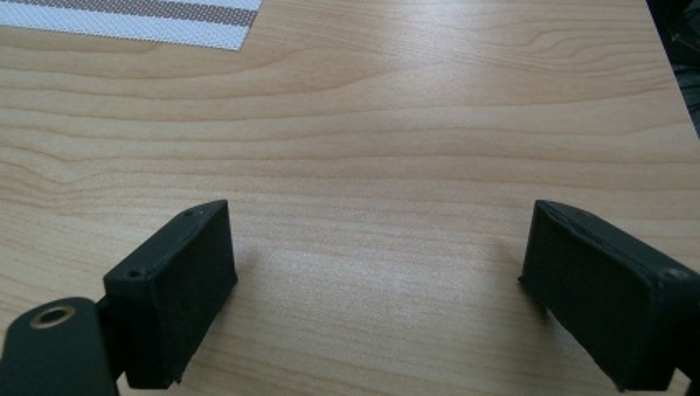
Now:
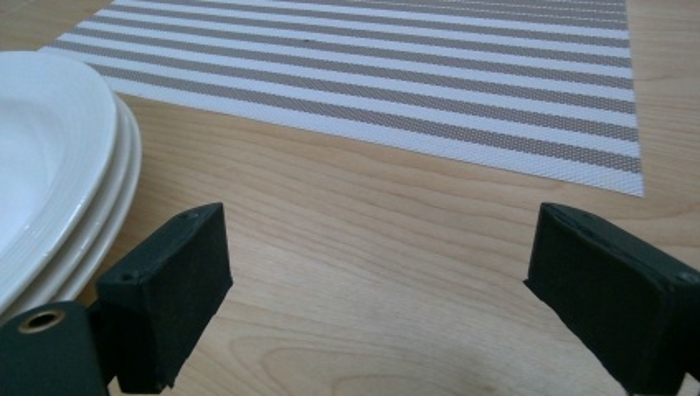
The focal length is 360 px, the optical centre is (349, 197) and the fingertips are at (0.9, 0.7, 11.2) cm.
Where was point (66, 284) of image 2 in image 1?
out of view
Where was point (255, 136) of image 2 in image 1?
out of view
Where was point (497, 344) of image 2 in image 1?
out of view
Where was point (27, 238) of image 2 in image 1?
out of view
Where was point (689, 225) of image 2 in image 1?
[273, 73]
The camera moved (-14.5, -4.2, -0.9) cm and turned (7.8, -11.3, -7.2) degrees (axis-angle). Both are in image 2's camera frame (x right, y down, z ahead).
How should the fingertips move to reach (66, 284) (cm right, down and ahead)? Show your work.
Same point in image 1: out of view, so can't triangulate
Depth by eye ≈ 12.3 cm
Right of the camera = (x − centre x) × depth / focal length = (66 − 349) × 12.3 / 360 = -9.7 cm
Down from the camera = (y − centre y) × depth / focal length = (284 − 197) × 12.3 / 360 = 3.0 cm
Offset = (right, down, depth) − fingertips = (-9.7, 3.0, 12.3) − (0.9, 0.7, 11.2) = (-10.6, 2.3, 1.1) cm
If I closed now, would that point be between the fingertips? no
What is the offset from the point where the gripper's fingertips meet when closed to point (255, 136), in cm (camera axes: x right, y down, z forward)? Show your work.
Same point in image 1: out of view, so can't triangulate
Depth by eye ≈ 21.7 cm
Right of the camera = (x − centre x) × depth / focal length = (255 − 349) × 21.7 / 360 = -5.7 cm
Down from the camera = (y − centre y) × depth / focal length = (136 − 197) × 21.7 / 360 = -3.7 cm
Offset = (right, down, depth) − fingertips = (-5.7, -3.7, 21.7) − (0.9, 0.7, 11.2) = (-6.6, -4.4, 10.5) cm
If I closed now, would that point be between the fingertips? no
